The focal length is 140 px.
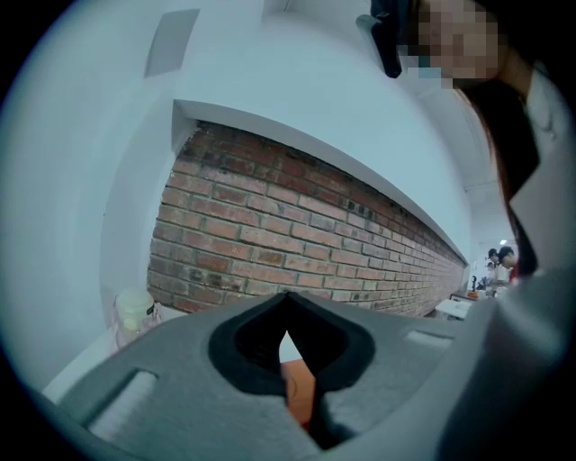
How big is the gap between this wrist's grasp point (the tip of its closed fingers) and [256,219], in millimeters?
382

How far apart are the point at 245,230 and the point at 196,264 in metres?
0.202

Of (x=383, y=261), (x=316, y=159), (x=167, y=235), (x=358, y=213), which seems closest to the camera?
(x=167, y=235)

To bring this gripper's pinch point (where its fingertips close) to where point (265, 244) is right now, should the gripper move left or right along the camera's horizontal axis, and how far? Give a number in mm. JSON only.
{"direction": "left", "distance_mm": 89}

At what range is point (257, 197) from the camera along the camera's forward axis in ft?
1.525

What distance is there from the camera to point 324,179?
54.8cm

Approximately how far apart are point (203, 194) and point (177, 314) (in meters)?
0.431

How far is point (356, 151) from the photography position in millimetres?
423

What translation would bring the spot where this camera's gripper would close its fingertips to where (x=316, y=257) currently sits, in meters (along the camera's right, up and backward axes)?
(0.105, -0.062, -0.419)

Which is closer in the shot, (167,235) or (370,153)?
(167,235)

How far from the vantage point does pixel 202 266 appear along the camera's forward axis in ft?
1.324

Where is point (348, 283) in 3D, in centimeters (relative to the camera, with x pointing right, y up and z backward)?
(28.2, -25.2, -57.8)

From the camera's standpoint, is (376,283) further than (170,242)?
Yes

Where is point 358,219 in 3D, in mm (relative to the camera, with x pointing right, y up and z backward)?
(335, 47, -601)

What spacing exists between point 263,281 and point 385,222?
70.4cm

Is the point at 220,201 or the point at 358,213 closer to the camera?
the point at 220,201

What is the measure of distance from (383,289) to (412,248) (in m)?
0.417

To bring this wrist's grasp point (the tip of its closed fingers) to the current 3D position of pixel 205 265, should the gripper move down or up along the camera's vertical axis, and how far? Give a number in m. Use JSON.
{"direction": "down", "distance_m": 0.067}

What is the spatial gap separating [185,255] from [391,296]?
3.601ft

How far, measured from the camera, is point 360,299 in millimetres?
603

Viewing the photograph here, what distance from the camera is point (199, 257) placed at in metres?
0.401

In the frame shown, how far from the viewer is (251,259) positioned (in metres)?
0.454

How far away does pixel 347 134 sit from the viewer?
41.3 cm

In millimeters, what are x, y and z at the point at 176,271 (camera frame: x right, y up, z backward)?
(-377, -144, -374)

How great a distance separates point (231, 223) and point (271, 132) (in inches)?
13.06

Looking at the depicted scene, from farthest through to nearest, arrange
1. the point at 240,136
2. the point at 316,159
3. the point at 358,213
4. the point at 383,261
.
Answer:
the point at 383,261 → the point at 358,213 → the point at 316,159 → the point at 240,136

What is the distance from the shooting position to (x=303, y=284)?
0.510 meters
